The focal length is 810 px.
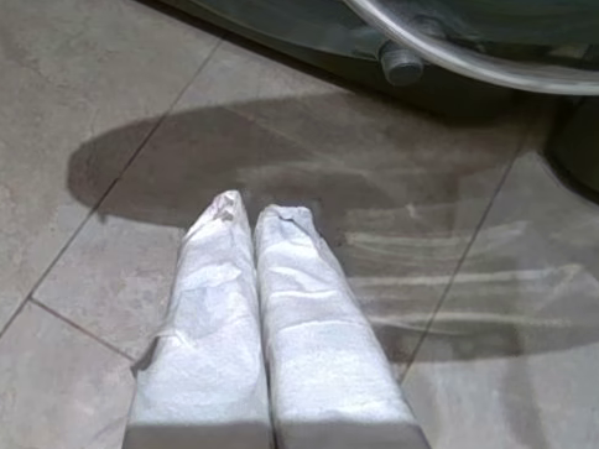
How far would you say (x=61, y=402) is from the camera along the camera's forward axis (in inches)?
27.31

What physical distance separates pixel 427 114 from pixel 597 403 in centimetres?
33.8

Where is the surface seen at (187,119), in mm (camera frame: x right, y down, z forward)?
(-120, -111, 858)

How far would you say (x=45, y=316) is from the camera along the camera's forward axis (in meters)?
0.73

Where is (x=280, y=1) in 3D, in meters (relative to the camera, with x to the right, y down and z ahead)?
(-0.013, -0.123, 0.463)

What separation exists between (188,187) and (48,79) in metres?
0.20

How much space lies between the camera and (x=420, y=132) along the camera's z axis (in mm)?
892

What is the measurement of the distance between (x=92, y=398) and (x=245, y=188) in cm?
26.5

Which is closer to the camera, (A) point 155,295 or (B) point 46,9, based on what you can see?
(A) point 155,295

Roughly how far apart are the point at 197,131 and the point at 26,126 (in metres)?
0.18

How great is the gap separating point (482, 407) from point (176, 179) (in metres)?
0.36

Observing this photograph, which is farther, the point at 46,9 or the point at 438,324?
the point at 46,9

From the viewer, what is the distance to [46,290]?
742 mm

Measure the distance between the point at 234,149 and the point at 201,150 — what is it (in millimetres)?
35

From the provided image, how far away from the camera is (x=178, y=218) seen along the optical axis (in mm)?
802

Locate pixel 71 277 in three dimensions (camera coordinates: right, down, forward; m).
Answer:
(-0.219, 0.050, 0.752)

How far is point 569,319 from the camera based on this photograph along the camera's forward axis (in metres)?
0.81

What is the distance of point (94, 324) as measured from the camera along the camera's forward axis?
0.73m

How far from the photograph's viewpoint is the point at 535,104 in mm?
929

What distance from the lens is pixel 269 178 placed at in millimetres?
837

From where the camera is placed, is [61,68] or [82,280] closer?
[82,280]
